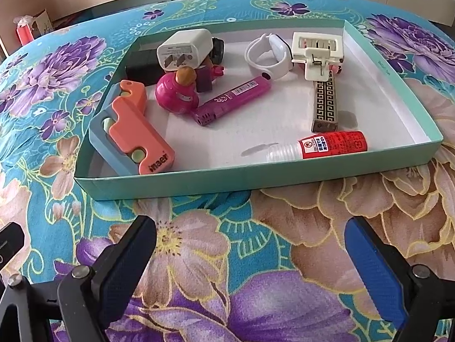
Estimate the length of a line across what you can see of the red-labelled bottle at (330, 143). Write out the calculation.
Real size ≈ 7.7 cm
Edges: (268, 152), (365, 139)
Size in pixels = sqrt((365 - 268)^2 + (152 - 139)^2) = 98 px
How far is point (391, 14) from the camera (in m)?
0.401
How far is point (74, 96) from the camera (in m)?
0.271
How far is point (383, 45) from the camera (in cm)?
32.1
